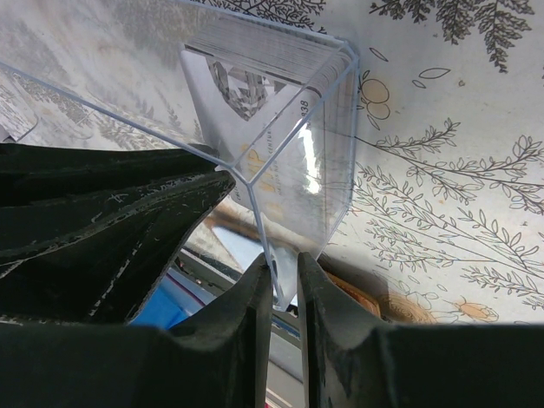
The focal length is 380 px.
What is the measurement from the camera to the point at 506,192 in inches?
4.94

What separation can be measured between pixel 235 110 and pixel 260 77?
22 mm

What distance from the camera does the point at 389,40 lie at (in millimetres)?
111

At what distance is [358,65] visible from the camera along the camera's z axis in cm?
12.3

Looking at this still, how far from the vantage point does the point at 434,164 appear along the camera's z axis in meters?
0.136

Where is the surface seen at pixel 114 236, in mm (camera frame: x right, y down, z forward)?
(-57, 12, 138)

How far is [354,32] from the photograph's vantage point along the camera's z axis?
0.116 m

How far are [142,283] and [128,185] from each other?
0.042m

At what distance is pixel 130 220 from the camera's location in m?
0.136

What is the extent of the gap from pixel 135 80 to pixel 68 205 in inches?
4.86

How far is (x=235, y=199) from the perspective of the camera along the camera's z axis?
25.4cm

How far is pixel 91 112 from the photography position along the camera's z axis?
306 mm

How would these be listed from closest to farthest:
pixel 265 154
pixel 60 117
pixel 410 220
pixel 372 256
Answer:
pixel 265 154, pixel 410 220, pixel 372 256, pixel 60 117

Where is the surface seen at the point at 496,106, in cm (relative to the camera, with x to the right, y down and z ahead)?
(6.5, -2.8, 10.6)

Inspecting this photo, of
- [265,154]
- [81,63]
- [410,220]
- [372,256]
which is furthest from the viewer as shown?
[81,63]

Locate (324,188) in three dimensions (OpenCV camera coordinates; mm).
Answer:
(21, -6, 148)

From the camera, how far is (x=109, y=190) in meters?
0.143

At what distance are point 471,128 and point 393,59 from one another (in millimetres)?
33

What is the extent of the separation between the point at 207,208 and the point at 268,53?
2.73 inches

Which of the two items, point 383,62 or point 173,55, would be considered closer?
point 383,62

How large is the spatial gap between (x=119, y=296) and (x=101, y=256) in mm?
23

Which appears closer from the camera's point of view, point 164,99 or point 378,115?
point 378,115
